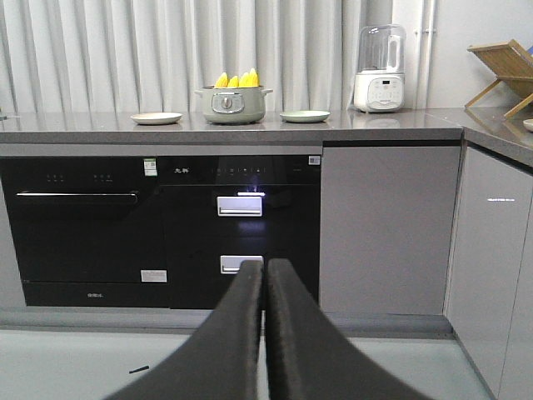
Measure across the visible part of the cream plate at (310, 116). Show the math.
True span ≈ 17.9 cm
Opposite edges: (281, 116), (328, 116)
Apparent span = 328 − 281 = 47 px
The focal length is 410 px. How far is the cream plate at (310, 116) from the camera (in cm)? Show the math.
Depth = focal length × true span ÷ apparent span = 410 × 17.9 ÷ 47 = 156.1 cm
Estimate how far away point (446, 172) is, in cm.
141.2
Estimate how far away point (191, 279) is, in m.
1.626
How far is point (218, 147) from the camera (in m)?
1.449
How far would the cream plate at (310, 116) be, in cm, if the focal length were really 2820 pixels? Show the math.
Depth = focal length × true span ÷ apparent span = 2820 × 17.9 ÷ 47 = 1074.0 cm
